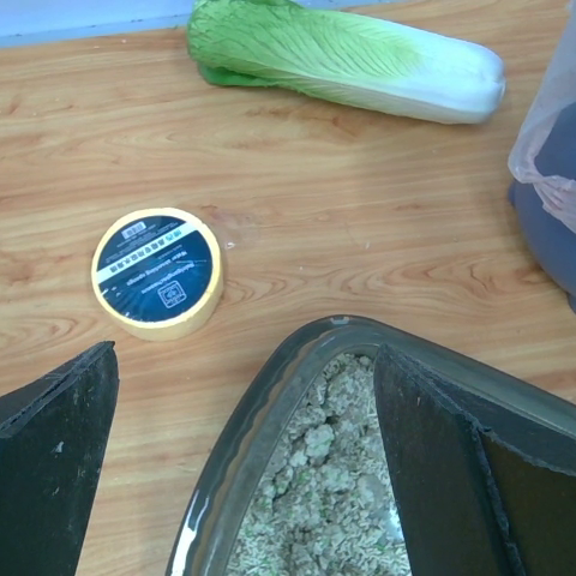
Find the true width of the tape roll located at (156, 261). Measure in cm.
10.7 centimeters
The tape roll located at (156, 261) — depth? Measure in cm.
42.3 centimeters
